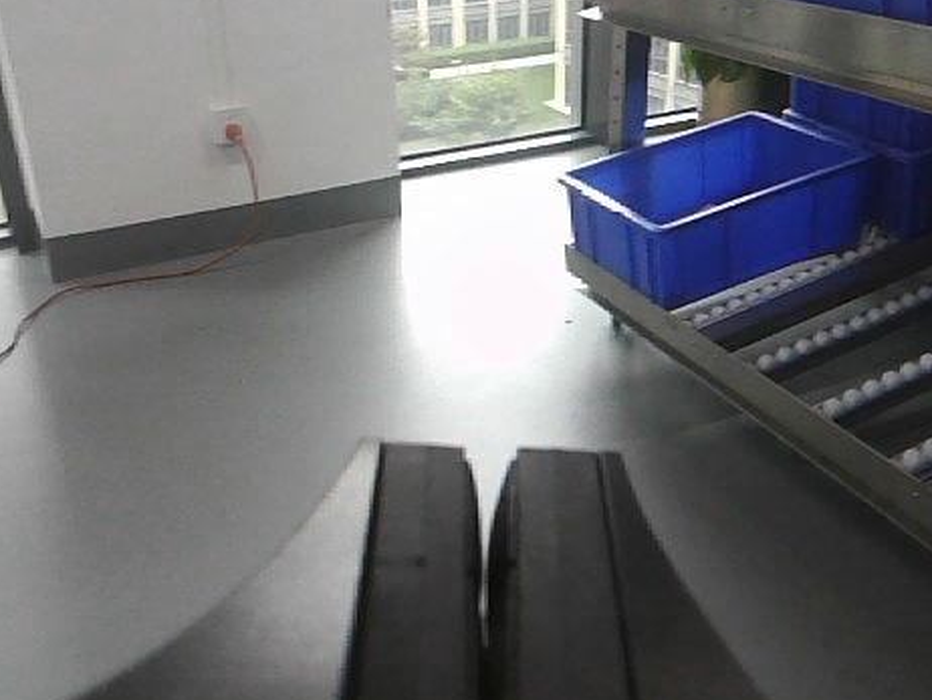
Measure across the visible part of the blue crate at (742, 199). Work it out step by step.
Real size: about 57.8 cm
Edges: (579, 251), (870, 160)
Size in pixels = sqrt((870 - 579)^2 + (251 - 160)^2) = 305 px
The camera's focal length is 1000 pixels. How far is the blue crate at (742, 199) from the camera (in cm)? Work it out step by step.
Depth = focal length * real size / size in pixels = 1000 * 57.8 / 305 = 189.5 cm
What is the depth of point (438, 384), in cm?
201.5
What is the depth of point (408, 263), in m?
2.581
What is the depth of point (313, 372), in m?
2.077
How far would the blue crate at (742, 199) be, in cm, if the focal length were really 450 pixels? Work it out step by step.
Depth = focal length * real size / size in pixels = 450 * 57.8 / 305 = 85.3 cm
